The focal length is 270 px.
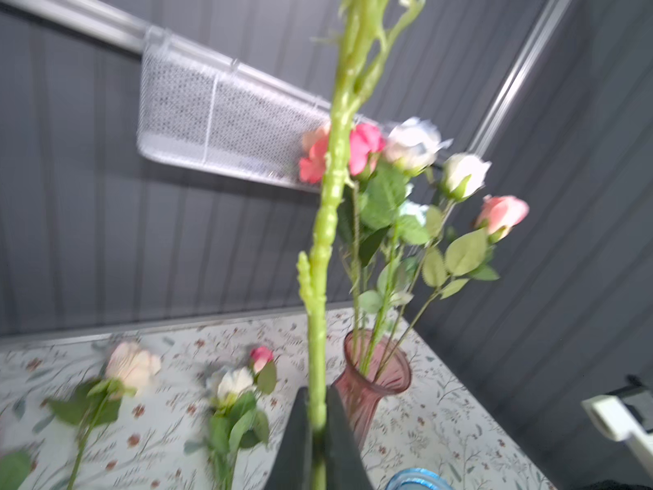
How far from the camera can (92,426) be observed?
0.364m

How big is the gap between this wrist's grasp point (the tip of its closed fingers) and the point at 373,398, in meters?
0.318

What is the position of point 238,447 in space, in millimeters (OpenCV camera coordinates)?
(-135, 289, 414)

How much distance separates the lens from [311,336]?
82 millimetres

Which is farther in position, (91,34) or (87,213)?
(87,213)

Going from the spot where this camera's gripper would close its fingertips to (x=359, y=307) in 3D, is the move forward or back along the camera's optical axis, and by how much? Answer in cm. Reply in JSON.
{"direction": "forward", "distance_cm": 29.3}

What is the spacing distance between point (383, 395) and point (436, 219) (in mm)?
221

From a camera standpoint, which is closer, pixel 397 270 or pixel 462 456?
pixel 397 270

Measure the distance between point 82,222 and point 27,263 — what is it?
9.8cm

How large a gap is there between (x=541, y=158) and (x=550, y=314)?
33.9 centimetres

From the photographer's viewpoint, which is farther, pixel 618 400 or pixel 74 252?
pixel 74 252

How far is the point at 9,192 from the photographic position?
0.351 m

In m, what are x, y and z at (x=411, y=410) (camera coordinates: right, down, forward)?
(0.182, 0.335, 0.601)

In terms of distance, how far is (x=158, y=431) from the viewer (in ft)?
1.299

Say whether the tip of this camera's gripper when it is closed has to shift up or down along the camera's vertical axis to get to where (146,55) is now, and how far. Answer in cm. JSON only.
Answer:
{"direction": "up", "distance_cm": 25.7}

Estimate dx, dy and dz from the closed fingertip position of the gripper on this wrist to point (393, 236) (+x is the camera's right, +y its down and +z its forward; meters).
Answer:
(0.090, -0.061, 0.264)

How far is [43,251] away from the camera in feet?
1.328

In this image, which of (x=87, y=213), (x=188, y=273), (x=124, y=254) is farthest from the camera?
(x=188, y=273)

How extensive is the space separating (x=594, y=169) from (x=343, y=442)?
78.7 cm

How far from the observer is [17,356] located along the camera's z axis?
1.314 feet

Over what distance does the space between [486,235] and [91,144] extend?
1.841 ft

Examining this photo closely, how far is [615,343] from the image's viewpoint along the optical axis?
56.3cm

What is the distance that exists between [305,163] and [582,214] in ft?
2.043

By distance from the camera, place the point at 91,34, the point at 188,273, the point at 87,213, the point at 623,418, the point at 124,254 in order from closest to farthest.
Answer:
the point at 623,418, the point at 91,34, the point at 87,213, the point at 124,254, the point at 188,273

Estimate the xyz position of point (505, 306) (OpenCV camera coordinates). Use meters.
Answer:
(0.454, 0.147, 0.718)

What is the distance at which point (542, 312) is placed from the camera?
65.6 cm

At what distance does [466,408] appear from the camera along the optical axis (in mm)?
667
